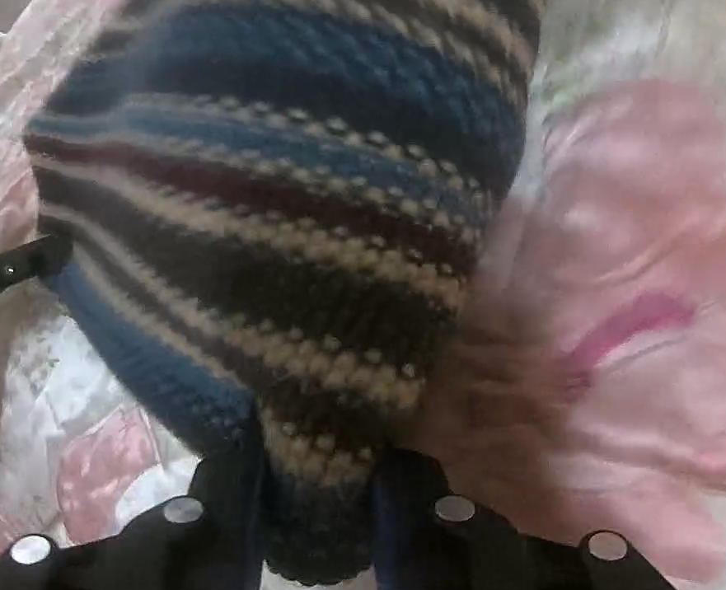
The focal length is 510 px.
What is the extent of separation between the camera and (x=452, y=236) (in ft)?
0.351

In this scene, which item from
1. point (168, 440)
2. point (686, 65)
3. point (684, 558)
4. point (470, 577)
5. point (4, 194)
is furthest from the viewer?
point (4, 194)

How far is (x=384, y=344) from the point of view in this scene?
0.337 feet

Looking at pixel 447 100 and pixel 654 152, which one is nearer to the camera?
pixel 447 100

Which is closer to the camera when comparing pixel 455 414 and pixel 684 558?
pixel 684 558

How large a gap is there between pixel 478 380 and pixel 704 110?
4.24 inches

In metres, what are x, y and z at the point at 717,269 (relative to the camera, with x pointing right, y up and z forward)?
(0.096, 0.006, 0.112)

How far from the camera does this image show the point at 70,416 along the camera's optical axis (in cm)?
24.4

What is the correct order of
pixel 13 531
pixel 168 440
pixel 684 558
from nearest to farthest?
1. pixel 684 558
2. pixel 168 440
3. pixel 13 531

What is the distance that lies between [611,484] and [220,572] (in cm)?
9.2

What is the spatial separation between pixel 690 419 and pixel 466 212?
0.074m

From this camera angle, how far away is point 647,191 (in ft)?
0.406

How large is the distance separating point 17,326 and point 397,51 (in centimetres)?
33.8

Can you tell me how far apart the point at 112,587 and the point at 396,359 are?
69 millimetres

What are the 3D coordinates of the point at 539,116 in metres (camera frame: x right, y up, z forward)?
(0.055, 0.054, 0.142)

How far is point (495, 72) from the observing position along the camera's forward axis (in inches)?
4.07

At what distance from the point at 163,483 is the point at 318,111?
16.8 cm

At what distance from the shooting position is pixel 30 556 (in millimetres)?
59

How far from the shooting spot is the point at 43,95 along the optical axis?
0.392 m

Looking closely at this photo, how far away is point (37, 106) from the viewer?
395mm

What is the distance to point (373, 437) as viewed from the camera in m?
0.100

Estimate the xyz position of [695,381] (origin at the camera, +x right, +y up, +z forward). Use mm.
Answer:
(81, -21, 102)

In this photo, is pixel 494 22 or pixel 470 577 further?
pixel 494 22
